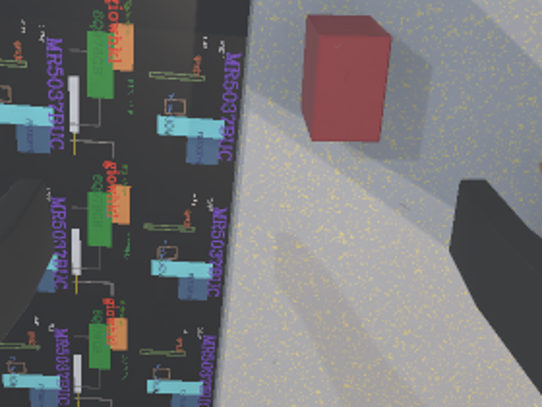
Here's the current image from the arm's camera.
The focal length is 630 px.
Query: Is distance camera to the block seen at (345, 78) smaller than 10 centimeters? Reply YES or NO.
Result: NO.
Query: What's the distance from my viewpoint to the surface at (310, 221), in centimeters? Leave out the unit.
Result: 29.7
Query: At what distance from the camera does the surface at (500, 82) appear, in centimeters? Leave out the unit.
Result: 27.1
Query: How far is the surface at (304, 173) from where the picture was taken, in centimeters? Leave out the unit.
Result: 28.5
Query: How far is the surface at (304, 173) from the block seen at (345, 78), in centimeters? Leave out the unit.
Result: 6.8
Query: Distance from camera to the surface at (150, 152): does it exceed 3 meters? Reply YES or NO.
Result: NO.
